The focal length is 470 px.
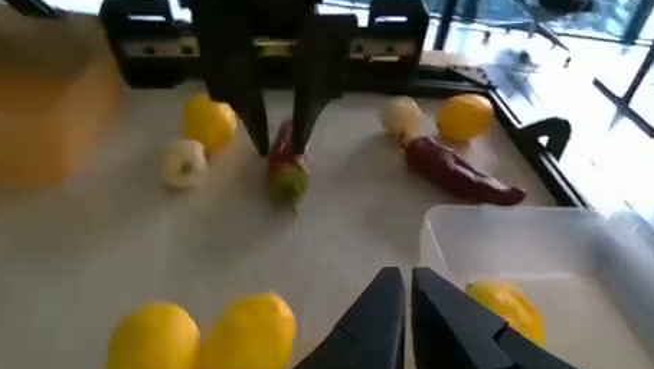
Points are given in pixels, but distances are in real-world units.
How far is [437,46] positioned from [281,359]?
2.677m

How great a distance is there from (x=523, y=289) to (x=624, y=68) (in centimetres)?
391.5

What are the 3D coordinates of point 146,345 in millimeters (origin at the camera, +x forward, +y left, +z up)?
(248, 94, -84)

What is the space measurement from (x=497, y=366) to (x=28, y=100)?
0.559 meters

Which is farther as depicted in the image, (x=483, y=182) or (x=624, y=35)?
(x=624, y=35)

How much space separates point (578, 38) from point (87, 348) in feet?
14.362

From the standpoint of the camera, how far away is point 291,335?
10.83 inches

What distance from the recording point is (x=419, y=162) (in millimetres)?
470

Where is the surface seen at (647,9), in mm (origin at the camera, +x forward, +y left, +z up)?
(3696, -2672, 1465)

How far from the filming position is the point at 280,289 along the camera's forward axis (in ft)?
1.128

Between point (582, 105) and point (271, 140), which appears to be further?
point (582, 105)

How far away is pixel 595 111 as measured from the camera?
9.479ft

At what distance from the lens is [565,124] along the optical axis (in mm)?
553

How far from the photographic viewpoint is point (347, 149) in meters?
0.508

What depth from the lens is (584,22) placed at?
12.389ft

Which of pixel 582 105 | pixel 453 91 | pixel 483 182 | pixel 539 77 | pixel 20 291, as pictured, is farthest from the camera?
pixel 539 77

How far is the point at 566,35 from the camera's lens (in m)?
3.812

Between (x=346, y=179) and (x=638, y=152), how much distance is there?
2.725 metres

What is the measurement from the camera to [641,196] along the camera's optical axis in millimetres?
2155

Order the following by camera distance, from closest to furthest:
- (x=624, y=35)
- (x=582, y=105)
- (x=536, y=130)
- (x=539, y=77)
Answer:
(x=536, y=130) → (x=582, y=105) → (x=539, y=77) → (x=624, y=35)

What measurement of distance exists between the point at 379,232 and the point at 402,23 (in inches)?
7.01

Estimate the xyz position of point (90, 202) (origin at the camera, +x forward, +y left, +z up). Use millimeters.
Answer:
(394, 190, -15)

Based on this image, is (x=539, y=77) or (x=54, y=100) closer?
(x=54, y=100)
